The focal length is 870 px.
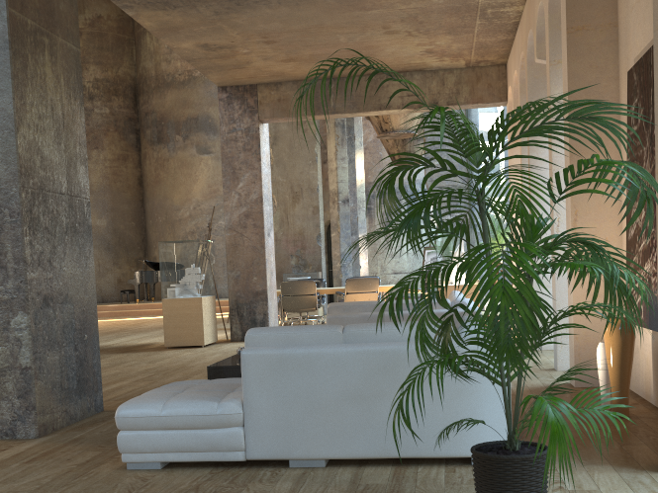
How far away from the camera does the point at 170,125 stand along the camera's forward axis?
1084 inches

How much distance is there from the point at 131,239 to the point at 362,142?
912 centimetres

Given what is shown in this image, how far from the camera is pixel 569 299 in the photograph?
7.02 meters

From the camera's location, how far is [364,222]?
24.0 metres

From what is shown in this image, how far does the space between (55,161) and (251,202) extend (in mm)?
7147

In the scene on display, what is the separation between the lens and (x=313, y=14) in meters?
9.93

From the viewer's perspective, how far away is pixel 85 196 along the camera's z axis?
662 centimetres

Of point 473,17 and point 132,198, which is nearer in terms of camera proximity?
point 473,17

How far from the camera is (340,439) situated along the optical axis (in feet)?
14.2

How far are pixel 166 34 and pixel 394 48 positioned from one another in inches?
118

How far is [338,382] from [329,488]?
0.60 meters

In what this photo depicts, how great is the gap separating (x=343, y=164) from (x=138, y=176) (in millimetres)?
11884

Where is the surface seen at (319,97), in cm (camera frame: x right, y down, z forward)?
(-15, -219, 1316)

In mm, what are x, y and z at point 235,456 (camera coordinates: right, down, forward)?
(-487, 1089, 4412)

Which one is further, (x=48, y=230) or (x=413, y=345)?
(x=48, y=230)

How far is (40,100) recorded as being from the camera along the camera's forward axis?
5.98 meters

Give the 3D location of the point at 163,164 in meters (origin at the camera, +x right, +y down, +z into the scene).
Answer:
(-5.20, -2.55, 27.70)

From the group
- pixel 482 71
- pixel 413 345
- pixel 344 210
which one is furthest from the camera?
pixel 344 210

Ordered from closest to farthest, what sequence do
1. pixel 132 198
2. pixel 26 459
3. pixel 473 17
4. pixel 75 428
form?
pixel 26 459 → pixel 75 428 → pixel 473 17 → pixel 132 198

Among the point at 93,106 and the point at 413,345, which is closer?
the point at 413,345

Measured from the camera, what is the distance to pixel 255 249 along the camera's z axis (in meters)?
13.2

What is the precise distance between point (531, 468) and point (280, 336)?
66.1 inches

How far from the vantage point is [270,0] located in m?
9.37
